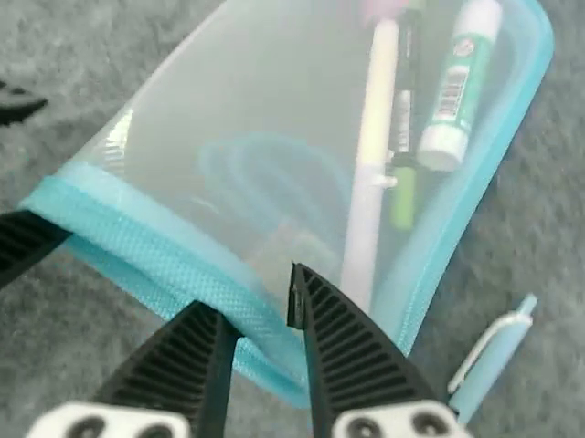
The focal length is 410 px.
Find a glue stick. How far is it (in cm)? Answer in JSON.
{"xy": [461, 83], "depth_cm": 20.7}
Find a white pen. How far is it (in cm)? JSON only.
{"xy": [371, 182], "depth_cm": 18.6}
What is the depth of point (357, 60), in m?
0.200
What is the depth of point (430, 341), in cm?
18.7
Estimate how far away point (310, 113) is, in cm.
18.5
